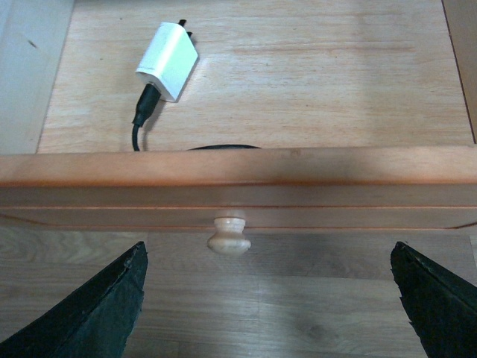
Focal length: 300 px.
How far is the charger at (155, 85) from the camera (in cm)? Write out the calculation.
Real size ≈ 8.9 cm
Edges: (131, 136), (184, 29)
Apparent size = sqrt((184 - 131)^2 + (136 - 29)^2) = 119 px
Depth = focal length * real size / apparent size = 300 * 8.9 / 119 = 22.4 cm
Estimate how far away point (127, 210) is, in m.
0.15
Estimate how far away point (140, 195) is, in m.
0.12
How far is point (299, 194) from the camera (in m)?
0.11
